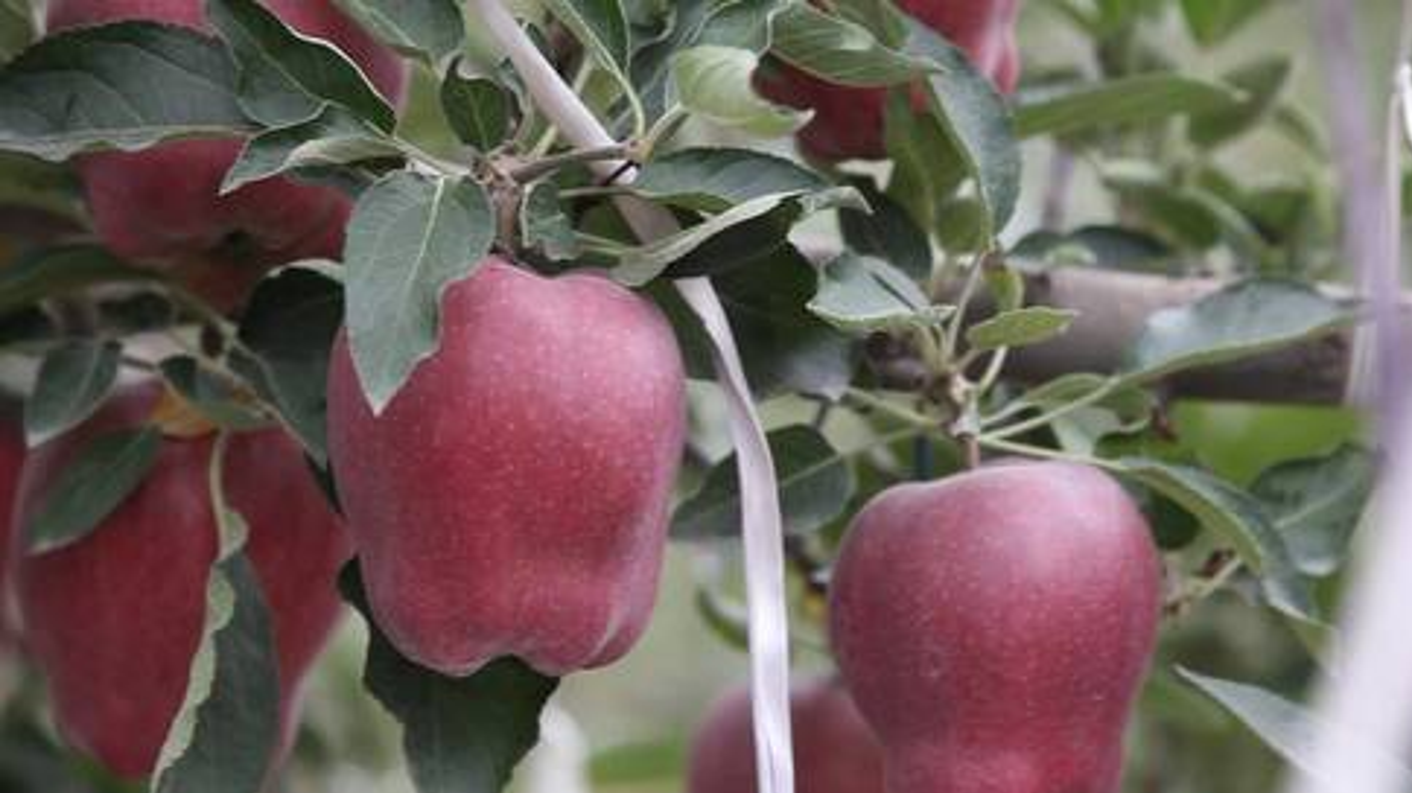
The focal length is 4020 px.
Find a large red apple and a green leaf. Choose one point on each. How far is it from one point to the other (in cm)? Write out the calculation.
Large red apple: pixel (517, 473), depth ≈ 81.8 cm
Green leaf: pixel (220, 718), depth ≈ 91.5 cm
Difference in the image plane ≈ 9.3 cm
Depth difference = 91.5 - 81.8 = 9.7 cm
Distance = sqrt(difference in the image plane^2 + depth difference^2) = sqrt(9.3^2 + 9.7^2) = 13.4 cm
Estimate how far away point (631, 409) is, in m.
0.825
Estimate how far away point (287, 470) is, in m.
0.978
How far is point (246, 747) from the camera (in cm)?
91.4
